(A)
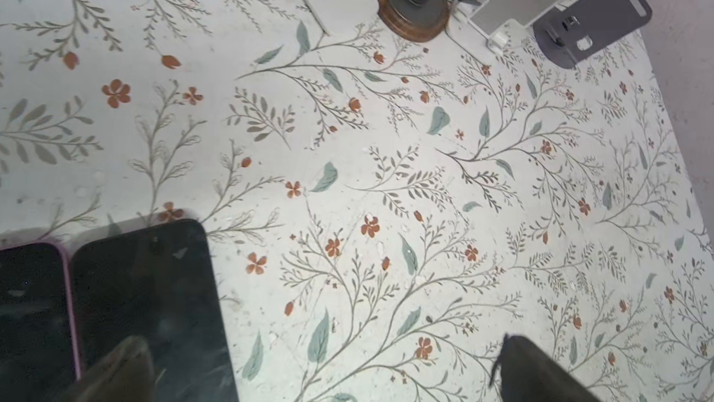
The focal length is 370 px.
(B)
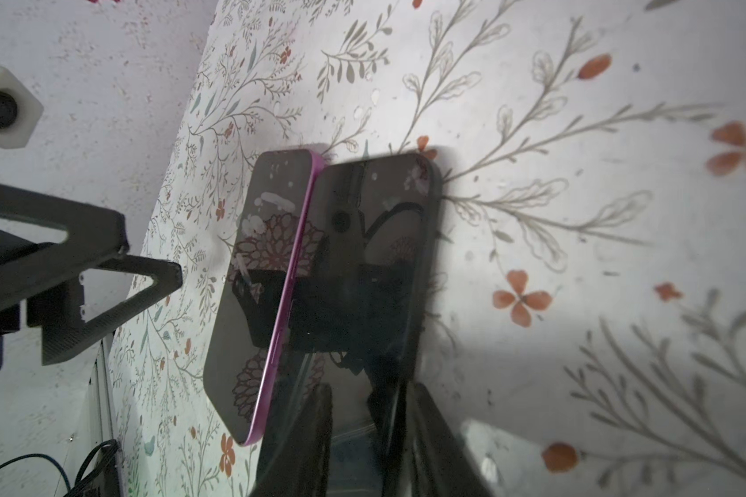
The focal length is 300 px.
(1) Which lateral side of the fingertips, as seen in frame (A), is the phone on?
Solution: Left.
